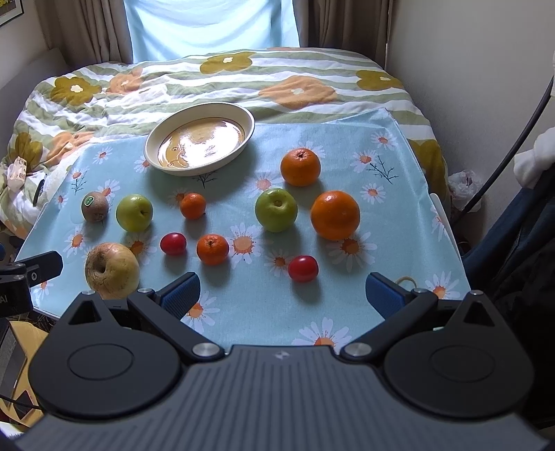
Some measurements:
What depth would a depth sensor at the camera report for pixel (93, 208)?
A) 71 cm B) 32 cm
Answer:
B
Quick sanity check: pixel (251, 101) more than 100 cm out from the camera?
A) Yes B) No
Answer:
B
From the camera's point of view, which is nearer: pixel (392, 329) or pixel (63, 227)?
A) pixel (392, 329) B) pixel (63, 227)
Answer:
A
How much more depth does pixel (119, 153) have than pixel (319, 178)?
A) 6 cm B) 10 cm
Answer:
A
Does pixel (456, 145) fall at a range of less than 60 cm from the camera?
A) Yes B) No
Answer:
B
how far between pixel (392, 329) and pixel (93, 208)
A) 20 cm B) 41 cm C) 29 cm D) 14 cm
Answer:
B
